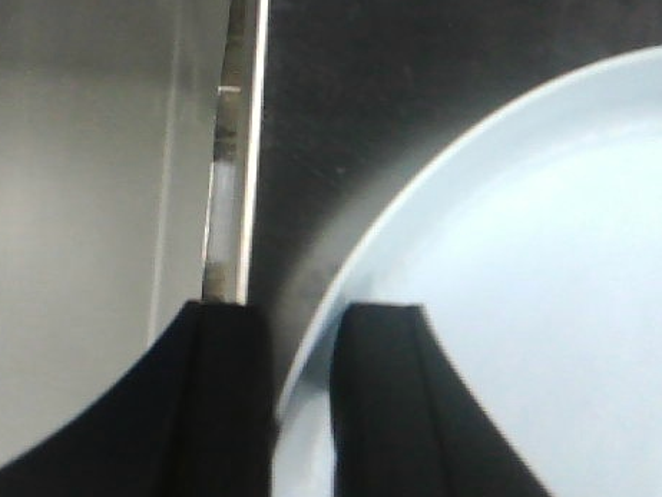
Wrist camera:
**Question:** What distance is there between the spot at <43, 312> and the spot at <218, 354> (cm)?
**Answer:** Straight line: 90.6 centimeters.

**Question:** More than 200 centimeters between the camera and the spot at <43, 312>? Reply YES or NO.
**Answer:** NO

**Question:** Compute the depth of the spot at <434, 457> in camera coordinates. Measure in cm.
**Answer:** Estimated at 8.4 centimeters.

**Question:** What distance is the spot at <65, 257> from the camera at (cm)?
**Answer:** 92.3 centimeters from the camera.

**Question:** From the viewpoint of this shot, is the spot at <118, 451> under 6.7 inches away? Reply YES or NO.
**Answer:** YES

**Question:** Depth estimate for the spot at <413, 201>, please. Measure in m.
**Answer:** Approximately 0.142 meters.

